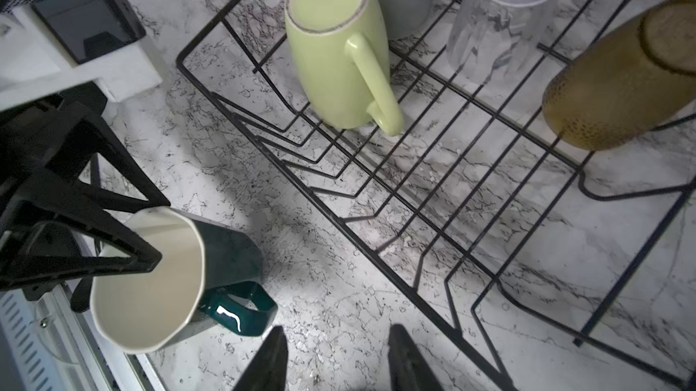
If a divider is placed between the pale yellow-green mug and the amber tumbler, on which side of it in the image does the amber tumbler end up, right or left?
right
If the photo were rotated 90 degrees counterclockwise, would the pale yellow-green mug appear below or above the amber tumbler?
below
